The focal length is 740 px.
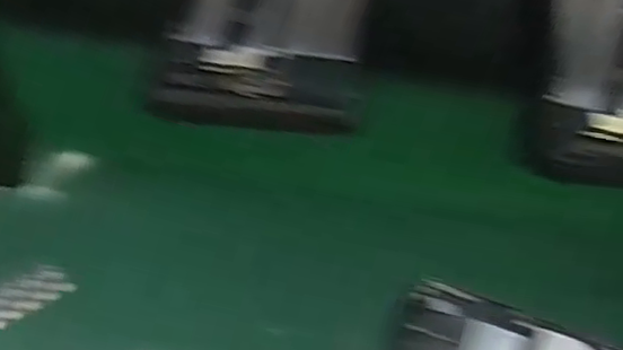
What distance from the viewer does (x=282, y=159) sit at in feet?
2.03

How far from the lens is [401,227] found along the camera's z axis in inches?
21.78

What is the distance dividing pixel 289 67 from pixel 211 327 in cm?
22.0

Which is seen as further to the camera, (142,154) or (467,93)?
(142,154)

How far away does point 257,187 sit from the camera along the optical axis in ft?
2.03

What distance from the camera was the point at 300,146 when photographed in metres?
0.61

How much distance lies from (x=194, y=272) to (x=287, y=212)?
0.307 ft

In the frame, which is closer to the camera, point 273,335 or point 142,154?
point 273,335

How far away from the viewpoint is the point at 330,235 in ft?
1.92

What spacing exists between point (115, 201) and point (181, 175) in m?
0.06

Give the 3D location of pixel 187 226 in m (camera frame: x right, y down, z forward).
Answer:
(-0.106, 0.044, 0.625)

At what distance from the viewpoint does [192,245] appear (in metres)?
0.62

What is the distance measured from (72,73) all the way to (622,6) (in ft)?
1.47

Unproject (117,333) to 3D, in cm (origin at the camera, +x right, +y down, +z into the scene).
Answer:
(-16.1, 13.2, 60.0)

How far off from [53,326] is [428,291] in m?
0.33

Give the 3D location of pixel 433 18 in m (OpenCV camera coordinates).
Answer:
(0.097, -0.124, 0.608)

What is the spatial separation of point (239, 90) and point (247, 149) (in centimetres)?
10.0

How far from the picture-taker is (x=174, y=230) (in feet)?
2.05

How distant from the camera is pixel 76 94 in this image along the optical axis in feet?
2.09

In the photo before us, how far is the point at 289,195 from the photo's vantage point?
0.61 metres

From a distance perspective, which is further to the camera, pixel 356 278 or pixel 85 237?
pixel 85 237
